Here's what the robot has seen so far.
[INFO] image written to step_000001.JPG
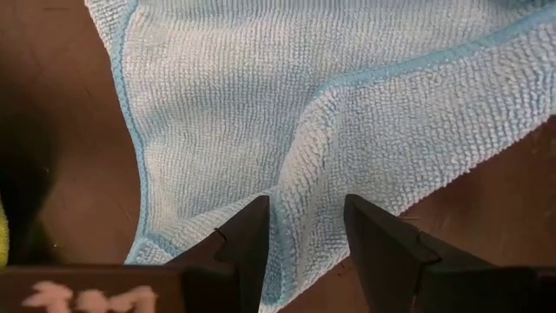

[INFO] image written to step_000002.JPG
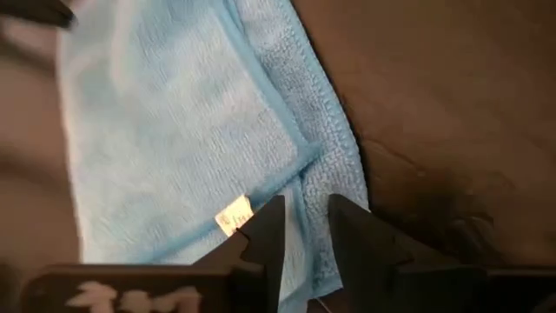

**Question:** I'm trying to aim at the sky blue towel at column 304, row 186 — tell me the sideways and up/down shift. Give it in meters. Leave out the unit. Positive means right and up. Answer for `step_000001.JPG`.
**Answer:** (-0.001, 0.006)

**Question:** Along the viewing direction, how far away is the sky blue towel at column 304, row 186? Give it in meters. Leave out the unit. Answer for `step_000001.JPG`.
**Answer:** 0.112

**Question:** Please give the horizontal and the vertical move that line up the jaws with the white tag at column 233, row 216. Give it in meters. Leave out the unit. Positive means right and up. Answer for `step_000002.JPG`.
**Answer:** (-0.032, -0.017)

